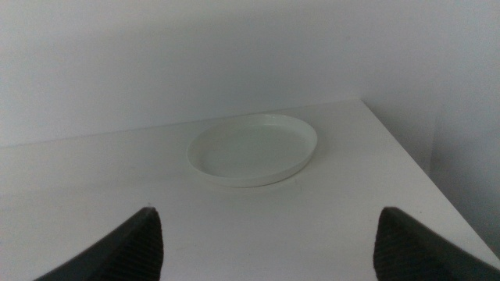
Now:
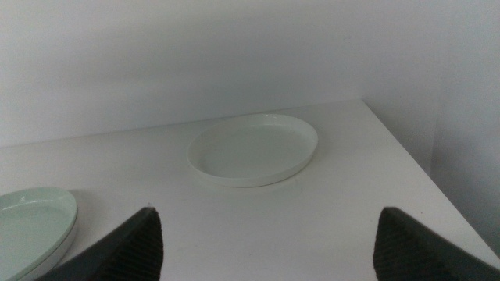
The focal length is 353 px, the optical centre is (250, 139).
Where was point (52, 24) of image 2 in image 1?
[51, 24]
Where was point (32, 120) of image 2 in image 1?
[31, 120]
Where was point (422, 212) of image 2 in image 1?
[422, 212]
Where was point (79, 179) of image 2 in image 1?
[78, 179]
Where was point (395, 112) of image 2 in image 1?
[395, 112]
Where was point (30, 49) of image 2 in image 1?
[28, 49]
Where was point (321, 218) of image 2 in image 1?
[321, 218]
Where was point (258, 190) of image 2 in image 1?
[258, 190]
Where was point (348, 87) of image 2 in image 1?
[347, 86]
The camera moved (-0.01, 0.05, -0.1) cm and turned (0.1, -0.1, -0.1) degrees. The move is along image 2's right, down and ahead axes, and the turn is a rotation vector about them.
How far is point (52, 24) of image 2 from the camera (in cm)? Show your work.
Match in image 1: (51, 24)
Lens distortion: small
Without the rotation = (51, 24) rotated by (-0.1, 0.1, 0.1) degrees = (52, 24)
Parallax in x = 52 - 52 = 0 px, too small to triangulate
Depth ≈ 56.0 cm
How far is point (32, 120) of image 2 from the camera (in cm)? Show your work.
Match in image 1: (31, 120)
Lens distortion: small
Without the rotation = (31, 120) rotated by (-0.1, 0.1, 0.1) degrees = (32, 120)
Parallax in x = 32 - 32 = 0 px, too small to triangulate
Depth ≈ 63.8 cm
